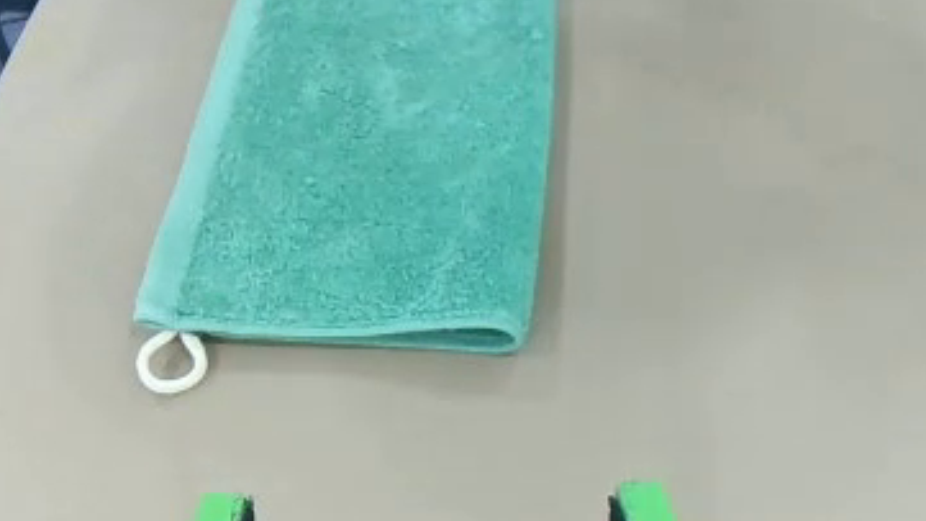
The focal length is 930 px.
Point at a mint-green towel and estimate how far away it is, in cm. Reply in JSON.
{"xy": [360, 196], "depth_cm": 42.2}
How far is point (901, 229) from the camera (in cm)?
39.7
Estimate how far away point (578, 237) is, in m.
0.407
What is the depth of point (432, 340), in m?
0.388
